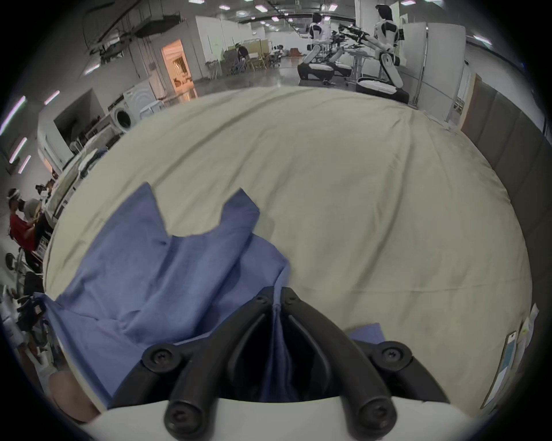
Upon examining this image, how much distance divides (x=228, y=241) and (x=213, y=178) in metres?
0.129

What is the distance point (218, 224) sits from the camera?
0.179m

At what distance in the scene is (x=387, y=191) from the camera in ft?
0.607

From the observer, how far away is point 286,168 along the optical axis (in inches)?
8.78

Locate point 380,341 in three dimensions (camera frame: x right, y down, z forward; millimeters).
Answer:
(79, 91, 85)

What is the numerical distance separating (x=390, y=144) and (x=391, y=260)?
0.805 ft

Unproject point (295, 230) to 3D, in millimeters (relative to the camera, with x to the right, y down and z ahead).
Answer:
(21, 10, 169)

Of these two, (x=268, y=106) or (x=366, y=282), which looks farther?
(x=268, y=106)

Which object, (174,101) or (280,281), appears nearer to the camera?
(280,281)

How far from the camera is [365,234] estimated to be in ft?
0.516

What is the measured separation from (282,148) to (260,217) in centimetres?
14.0

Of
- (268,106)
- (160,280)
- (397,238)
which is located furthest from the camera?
(268,106)

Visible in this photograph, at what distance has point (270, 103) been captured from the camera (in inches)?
15.87

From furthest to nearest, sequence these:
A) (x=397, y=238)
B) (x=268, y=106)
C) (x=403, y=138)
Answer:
1. (x=268, y=106)
2. (x=403, y=138)
3. (x=397, y=238)

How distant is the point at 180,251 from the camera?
14.4 cm

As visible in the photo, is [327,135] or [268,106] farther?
[268,106]

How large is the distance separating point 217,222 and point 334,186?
0.494 ft

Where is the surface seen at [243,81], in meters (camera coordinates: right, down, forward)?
(-0.834, -3.642, 3.224)

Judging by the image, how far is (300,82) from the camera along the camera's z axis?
7.995 ft

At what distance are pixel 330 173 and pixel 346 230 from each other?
89 mm

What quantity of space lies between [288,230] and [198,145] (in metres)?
0.272

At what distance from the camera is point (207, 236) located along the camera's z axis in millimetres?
171

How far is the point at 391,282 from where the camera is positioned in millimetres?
127
